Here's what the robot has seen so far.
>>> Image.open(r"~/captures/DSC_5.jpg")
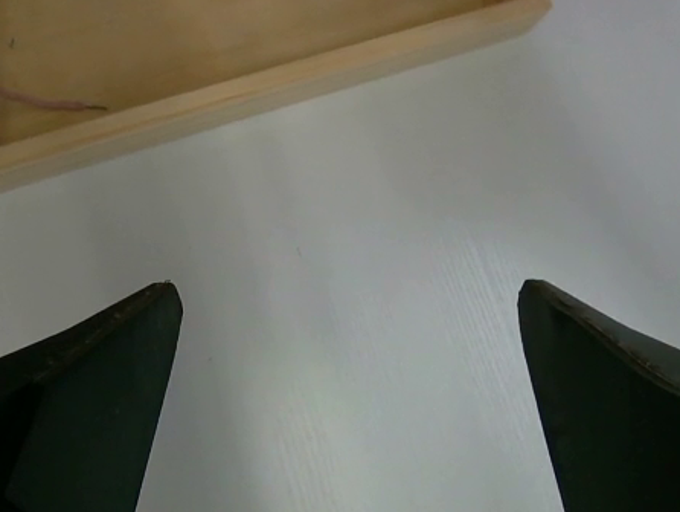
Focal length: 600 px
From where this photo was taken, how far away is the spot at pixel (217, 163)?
~47.8 cm
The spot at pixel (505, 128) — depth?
~51.9 cm
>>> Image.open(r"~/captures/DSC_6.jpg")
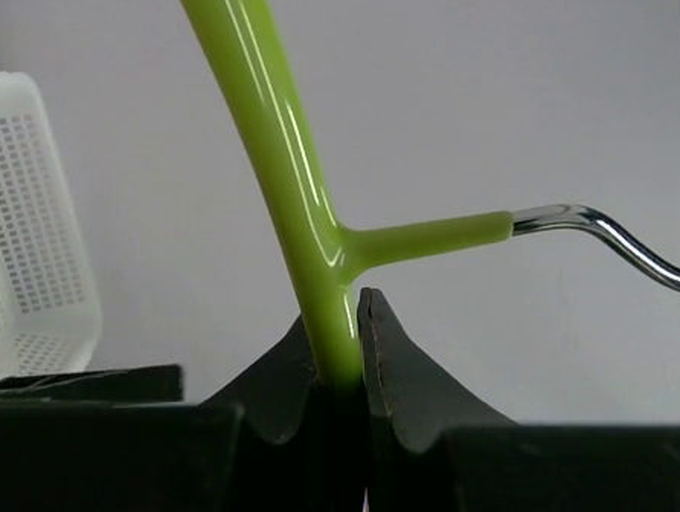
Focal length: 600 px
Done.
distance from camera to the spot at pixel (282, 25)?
~75.4 cm
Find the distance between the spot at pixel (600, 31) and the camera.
~75.7 cm
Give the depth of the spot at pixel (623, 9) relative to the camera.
~75.2 cm
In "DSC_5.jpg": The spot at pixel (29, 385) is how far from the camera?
~8.6 cm
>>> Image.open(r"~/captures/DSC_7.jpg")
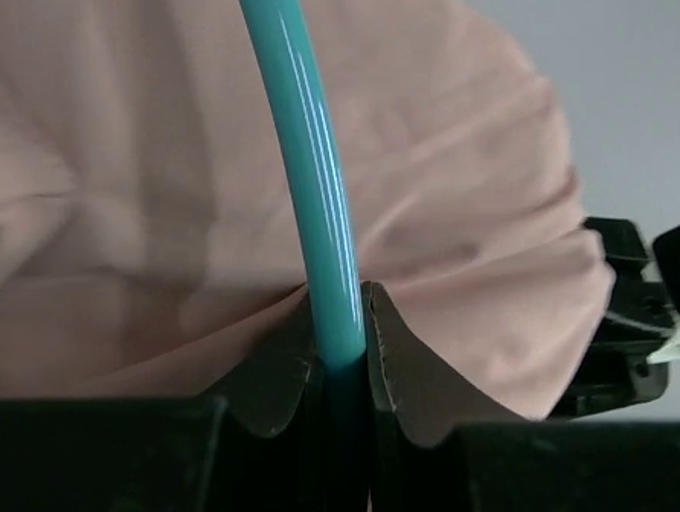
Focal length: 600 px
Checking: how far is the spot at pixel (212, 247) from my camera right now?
~13.7 cm
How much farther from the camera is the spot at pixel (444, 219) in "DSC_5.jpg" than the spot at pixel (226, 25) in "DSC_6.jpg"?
43.6 cm
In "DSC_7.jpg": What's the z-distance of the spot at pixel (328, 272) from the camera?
~9.7 cm
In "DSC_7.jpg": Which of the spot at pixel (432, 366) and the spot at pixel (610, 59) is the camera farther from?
the spot at pixel (610, 59)
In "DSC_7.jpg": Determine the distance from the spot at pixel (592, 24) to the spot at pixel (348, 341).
~90.0 cm
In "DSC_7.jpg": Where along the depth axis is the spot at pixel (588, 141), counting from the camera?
~85.5 cm
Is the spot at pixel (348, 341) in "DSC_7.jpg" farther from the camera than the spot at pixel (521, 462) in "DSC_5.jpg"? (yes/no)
no
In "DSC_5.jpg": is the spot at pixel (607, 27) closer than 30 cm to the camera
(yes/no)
no
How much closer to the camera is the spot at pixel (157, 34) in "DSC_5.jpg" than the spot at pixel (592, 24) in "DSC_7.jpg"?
36.8 cm
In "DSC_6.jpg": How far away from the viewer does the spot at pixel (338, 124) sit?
~77.8 cm
